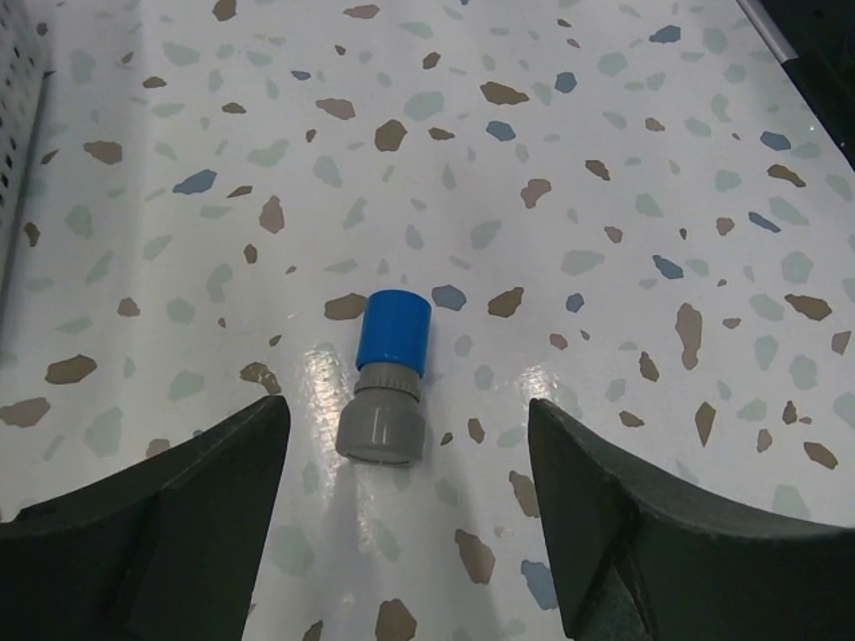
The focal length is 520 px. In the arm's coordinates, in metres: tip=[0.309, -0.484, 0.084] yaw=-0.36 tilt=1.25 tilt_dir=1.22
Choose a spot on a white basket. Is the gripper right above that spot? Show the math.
White basket: at (24, 94)
Where the gripper would land: (415, 439)
Offset right in the picture ≈ -0.192 m
Offset up in the picture ≈ 0.166 m
Picture right, in the arm's axes = (cos(yaw), sin(yaw)) = (cos(-0.36), sin(-0.36)) = (0.936, -0.352)
Picture up, in the arm's axes = (-sin(yaw), cos(yaw)) = (0.352, 0.936)
Move = offset right · picture right + offset up · picture up = -0.192 · (0.936, -0.352) + 0.166 · (0.352, 0.936) = (-0.121, 0.223) m
Goal = tip + move = (0.309, -0.484) + (-0.121, 0.223) = (0.188, -0.261) m
Distance to move = √((-0.121)² + 0.223²) = 0.254 m
Lined up (within 0.02 m)? 0.254 ≥ 0.02, so no
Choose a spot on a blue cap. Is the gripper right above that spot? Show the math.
Blue cap: at (396, 321)
Where the gripper would land: (415, 439)
Offset right in the picture ≈ -0.008 m
Offset up in the picture ≈ 0.045 m
Picture right, in the arm's axes = (cos(yaw), sin(yaw)) = (cos(-0.36), sin(-0.36)) = (0.936, -0.352)
Picture up, in the arm's axes = (-sin(yaw), cos(yaw)) = (0.352, 0.936)
Move = offset right · picture right + offset up · picture up = -0.008 · (0.936, -0.352) + 0.045 · (0.352, 0.936) = (0.008, 0.045) m
Goal = tip + move = (0.309, -0.484) + (0.008, 0.045) = (0.317, -0.439) m
Distance to move = √(0.008² + 0.045²) = 0.046 m
Lined up (within 0.02 m)? 0.046 ≥ 0.02, so no
